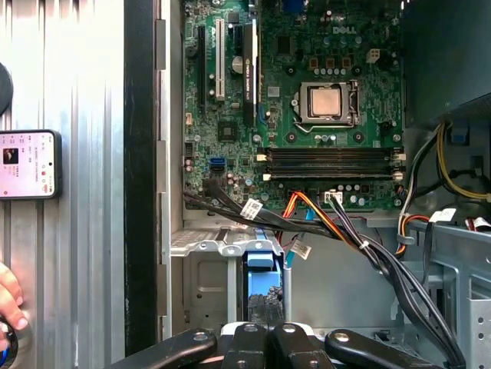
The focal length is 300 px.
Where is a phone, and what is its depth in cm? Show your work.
Pixel: (29, 163)
Endpoints: (31, 130), (31, 198)
Apparent size = 198 - 130 = 68 px
True size: about 7.8 cm
Distance = focal length * true size / apparent size = 300 * 7.8 / 68 = 34.4 cm
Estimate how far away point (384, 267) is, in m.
0.277
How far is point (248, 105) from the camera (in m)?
0.270
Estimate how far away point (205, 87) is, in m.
0.335
